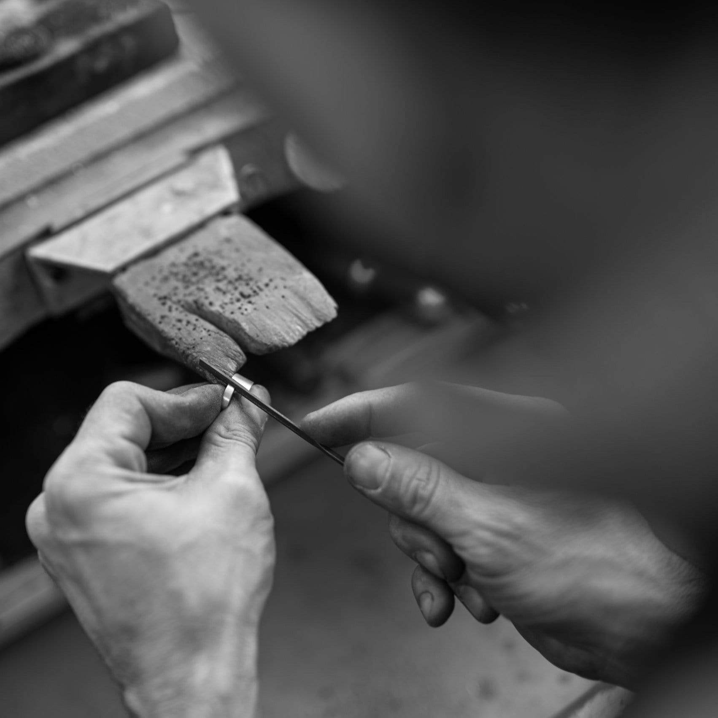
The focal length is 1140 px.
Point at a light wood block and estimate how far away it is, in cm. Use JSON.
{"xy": [146, 218], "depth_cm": 48.5}
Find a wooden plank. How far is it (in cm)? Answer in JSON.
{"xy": [222, 297], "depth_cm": 43.9}
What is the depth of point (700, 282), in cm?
35.2
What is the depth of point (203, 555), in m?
0.37
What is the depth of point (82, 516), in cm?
36.0
